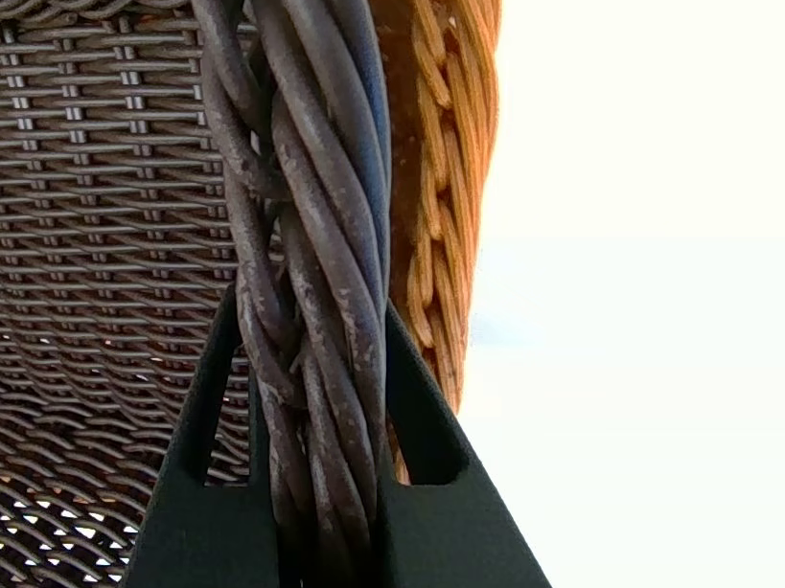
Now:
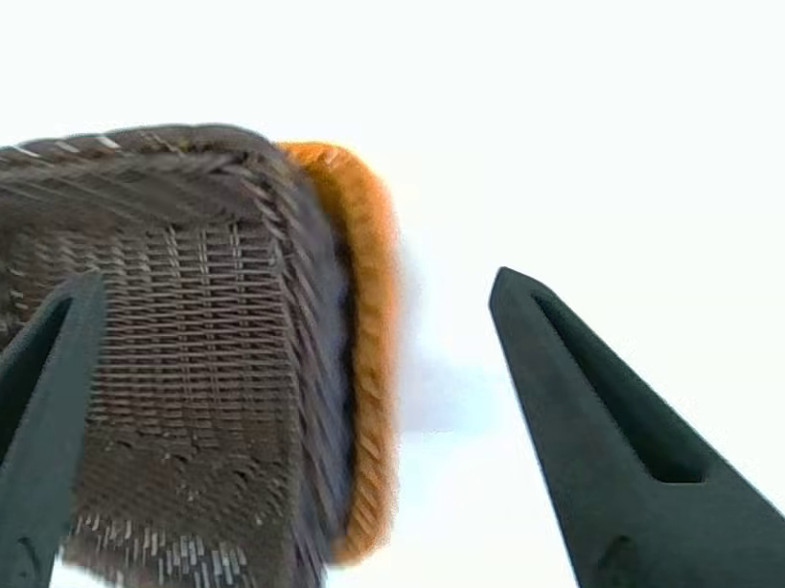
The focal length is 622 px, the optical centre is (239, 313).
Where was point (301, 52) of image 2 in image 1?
out of view
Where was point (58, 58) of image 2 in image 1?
out of view
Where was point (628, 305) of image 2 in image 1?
[761, 120]
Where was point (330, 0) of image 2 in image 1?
out of view
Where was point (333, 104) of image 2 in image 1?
out of view
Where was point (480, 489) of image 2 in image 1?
[509, 365]
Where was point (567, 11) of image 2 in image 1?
out of view
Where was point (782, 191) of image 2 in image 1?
out of view
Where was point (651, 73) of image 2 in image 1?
out of view
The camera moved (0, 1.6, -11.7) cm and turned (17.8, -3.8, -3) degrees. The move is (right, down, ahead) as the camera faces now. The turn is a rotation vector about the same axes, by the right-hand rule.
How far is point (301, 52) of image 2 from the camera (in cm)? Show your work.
Same point in image 1: out of view, so can't triangulate
Depth ≈ 45.3 cm
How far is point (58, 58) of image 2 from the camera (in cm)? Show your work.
Same point in image 1: out of view, so can't triangulate
Depth ≈ 58.3 cm
